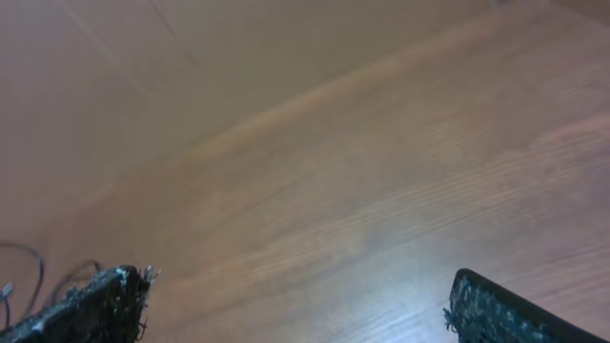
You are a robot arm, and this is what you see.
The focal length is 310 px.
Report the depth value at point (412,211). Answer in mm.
Approximately 471 millimetres
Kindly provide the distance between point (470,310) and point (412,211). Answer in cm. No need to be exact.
Approximately 41 centimetres
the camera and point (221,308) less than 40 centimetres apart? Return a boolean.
False
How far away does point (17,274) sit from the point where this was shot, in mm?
Approximately 752 millimetres
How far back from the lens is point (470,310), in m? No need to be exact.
Approximately 0.08 metres
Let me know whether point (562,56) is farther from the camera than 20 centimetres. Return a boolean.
True
